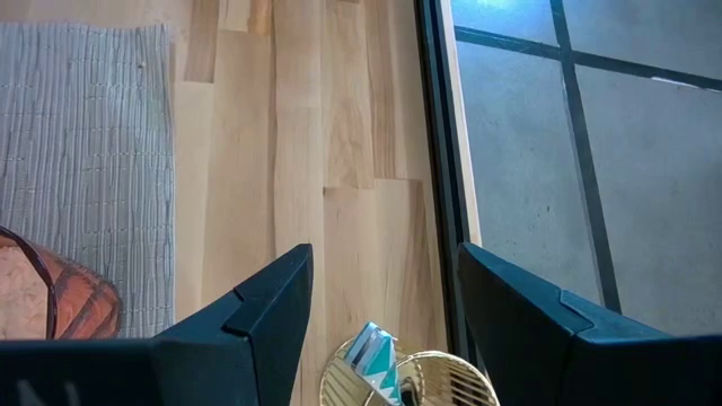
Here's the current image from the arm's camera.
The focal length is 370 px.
- far object pixel (58, 89) vs pixel (605, 149): Pixel (605, 149).
- pixel (645, 124) → pixel (508, 234) length: 3.1 ft.
- range pixel (475, 128) to pixel (241, 133): 4.0 ft.
- pixel (645, 124) farther than pixel (508, 234) by: 1.1 ft.
- pixel (475, 128) range from camera: 4.5 ft.
- depth at pixel (137, 158): 0.9 ft.
